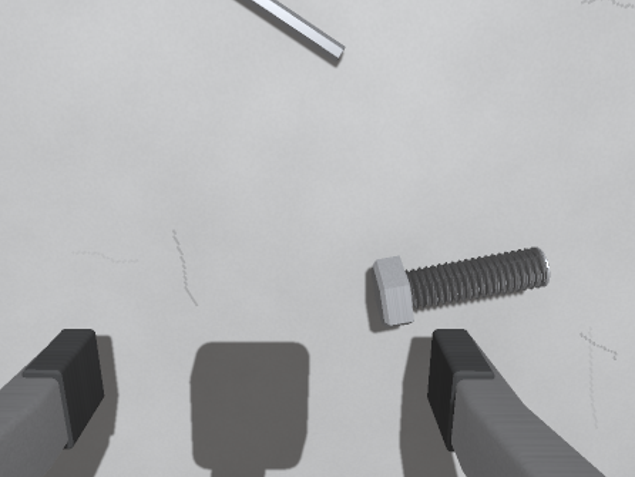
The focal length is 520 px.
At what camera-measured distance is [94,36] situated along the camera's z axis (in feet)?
0.373

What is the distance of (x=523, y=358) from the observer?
0.142m

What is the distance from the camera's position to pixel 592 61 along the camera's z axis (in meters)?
0.121

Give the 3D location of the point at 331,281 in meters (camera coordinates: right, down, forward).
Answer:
(0.003, 0.011, 0.133)

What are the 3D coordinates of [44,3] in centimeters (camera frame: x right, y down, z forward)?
(-6.0, -5.1, 11.1)

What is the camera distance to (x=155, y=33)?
0.375 feet

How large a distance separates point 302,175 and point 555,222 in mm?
64

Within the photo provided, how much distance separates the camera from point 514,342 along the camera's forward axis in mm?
140

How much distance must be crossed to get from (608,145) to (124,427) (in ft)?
0.473

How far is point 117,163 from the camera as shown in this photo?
0.122 meters

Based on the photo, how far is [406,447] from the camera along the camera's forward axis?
0.485ft

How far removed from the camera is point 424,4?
4.57 inches

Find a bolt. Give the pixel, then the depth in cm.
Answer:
[453, 281], 12.2 cm
